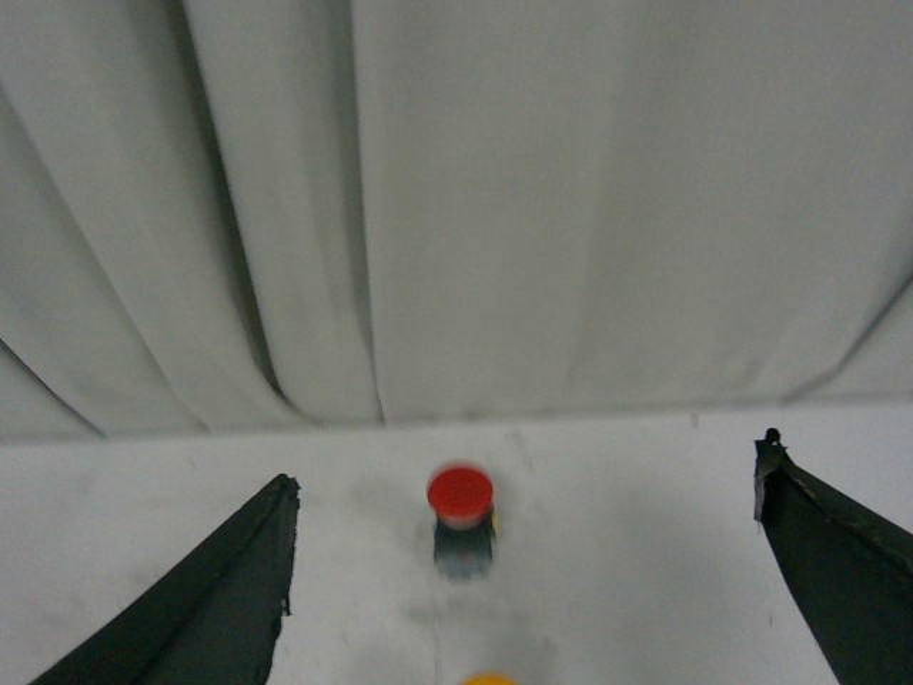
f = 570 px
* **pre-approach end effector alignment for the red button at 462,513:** 0.005 m left, then 0.163 m down
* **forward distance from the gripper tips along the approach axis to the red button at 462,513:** 0.148 m
